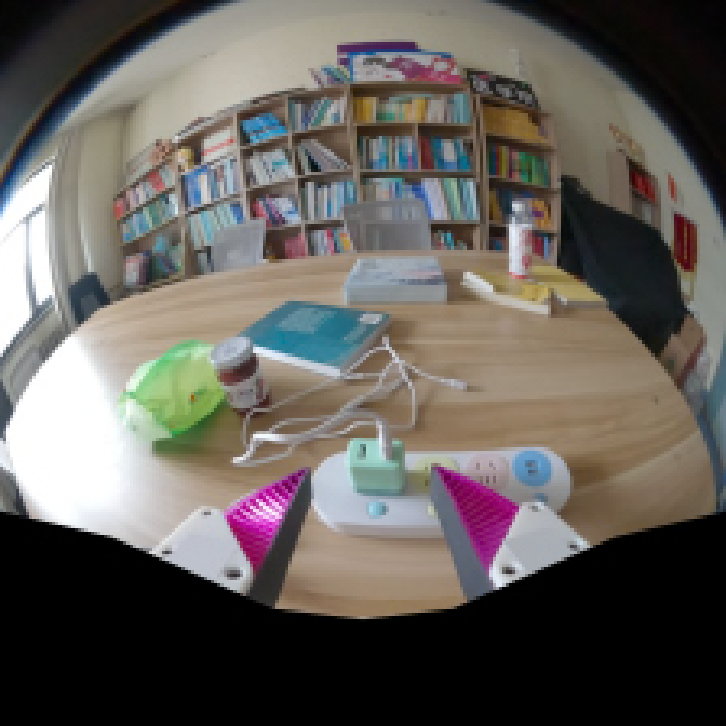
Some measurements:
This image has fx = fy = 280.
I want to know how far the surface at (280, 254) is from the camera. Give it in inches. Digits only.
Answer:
76.1
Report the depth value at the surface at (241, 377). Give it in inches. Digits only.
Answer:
11.9
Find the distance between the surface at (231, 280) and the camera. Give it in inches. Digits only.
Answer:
34.9
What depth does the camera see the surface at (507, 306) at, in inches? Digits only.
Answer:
20.9
